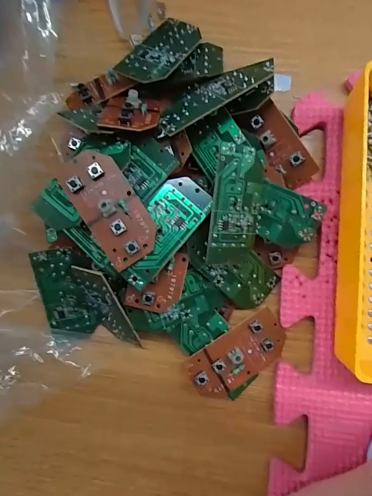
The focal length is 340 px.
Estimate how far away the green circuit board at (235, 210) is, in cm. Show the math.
Opposite edges: (242, 143), (224, 264)
Real span ≈ 6.3 cm
Apparent span = √((242 − 224)² + (264 − 143)²) = 122 px
Depth = focal length × real span / apparent span = 340 × 6.3 / 122 = 17.6 cm
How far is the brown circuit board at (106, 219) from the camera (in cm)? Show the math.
Opposite edges: (76, 155), (142, 258)
Real span ≈ 6.1 cm
Apparent span = √((142 − 76)² + (258 − 155)²) = 122 px
Depth = focal length × real span / apparent span = 340 × 6.1 / 122 = 17.0 cm
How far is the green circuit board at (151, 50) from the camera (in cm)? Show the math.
Opposite edges: (132, 79), (191, 24)
Real span ≈ 4.7 cm
Apparent span = √((191 − 132)² + (79 − 24)²) = 81 px
Depth = focal length × real span / apparent span = 340 × 4.7 / 81 = 19.7 cm
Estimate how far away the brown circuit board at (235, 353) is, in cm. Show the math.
Opposite edges: (196, 389), (284, 329)
Real span ≈ 6.0 cm
Apparent span = √((284 − 196)² + (389 − 329)²) = 107 px
Depth = focal length × real span / apparent span = 340 × 6.0 / 107 = 19.1 cm
